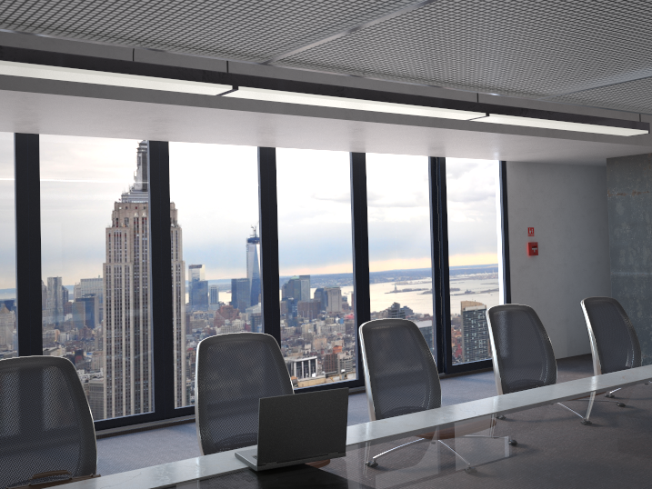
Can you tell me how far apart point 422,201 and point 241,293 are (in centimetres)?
257

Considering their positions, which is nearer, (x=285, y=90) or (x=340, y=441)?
(x=340, y=441)

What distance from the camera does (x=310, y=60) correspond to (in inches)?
125

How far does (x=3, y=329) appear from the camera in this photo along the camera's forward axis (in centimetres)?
662

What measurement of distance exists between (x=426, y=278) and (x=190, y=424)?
3.28 meters

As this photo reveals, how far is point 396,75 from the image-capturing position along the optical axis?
3.50 meters

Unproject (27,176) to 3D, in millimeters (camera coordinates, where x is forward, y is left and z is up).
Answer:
(6723, 2447, 559)

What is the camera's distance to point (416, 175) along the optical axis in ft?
30.2

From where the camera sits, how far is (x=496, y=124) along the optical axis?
718 centimetres

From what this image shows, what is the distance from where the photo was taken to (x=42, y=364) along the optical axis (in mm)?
3336

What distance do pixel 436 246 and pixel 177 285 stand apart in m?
3.27

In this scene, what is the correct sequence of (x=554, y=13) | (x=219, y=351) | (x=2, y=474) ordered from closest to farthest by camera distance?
(x=554, y=13) → (x=2, y=474) → (x=219, y=351)

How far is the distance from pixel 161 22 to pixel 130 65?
1582 mm

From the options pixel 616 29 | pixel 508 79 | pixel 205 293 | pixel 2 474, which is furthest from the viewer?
pixel 205 293

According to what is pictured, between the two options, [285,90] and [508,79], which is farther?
[285,90]

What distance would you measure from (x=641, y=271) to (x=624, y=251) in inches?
12.8

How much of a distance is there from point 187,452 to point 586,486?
13.9ft

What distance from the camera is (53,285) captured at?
22.5ft

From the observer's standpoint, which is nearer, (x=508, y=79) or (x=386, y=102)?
(x=508, y=79)

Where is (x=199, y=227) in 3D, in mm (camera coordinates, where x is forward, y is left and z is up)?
(7630, 1184, 160)

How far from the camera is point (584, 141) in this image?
26.1ft

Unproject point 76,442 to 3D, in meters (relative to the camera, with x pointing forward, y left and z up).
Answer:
(3.28, 0.99, -0.78)

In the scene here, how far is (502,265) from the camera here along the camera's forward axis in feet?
32.6
